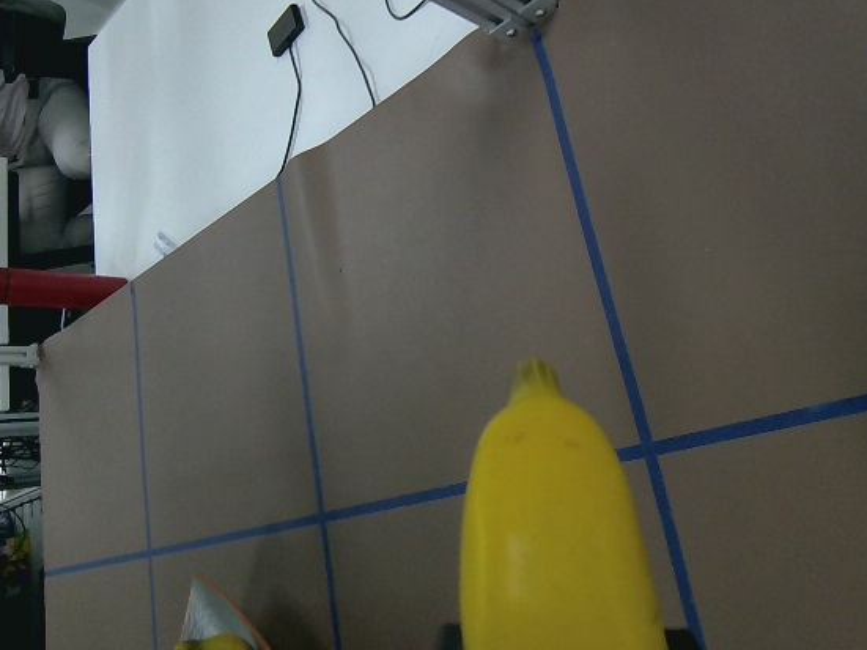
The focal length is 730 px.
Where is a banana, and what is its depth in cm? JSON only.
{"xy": [557, 578], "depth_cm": 12.2}
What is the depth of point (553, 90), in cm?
61.4
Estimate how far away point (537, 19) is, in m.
0.623
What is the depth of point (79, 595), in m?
1.133
